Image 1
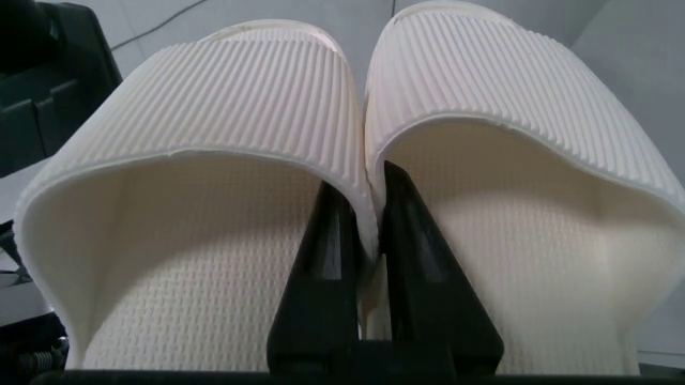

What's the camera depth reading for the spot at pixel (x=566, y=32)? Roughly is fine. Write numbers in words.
four hundred twenty-three millimetres
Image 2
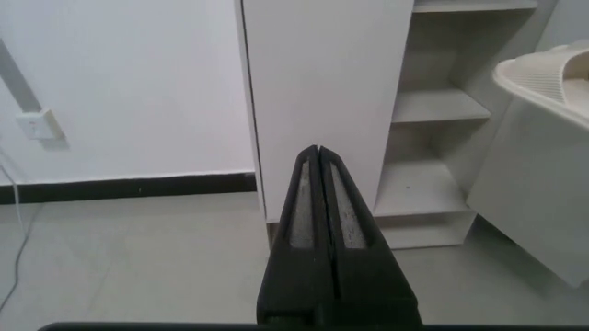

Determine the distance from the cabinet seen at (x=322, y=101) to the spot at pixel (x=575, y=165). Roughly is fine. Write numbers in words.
three hundred seventy-nine millimetres
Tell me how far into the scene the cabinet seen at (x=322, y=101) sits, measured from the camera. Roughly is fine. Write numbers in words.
four hundred fifty-nine millimetres
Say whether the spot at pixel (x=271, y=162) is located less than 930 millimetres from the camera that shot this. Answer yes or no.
yes
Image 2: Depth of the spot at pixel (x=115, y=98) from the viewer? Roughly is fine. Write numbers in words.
six hundred eighty-five millimetres
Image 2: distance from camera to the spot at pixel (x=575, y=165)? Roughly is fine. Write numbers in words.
four hundred twenty-six millimetres
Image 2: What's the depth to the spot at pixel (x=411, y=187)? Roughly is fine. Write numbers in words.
six hundred eighty-six millimetres
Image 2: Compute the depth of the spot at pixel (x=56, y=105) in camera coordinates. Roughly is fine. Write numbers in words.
six hundred eighty-five millimetres
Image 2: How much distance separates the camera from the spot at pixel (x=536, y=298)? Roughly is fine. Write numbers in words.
six hundred thirty millimetres
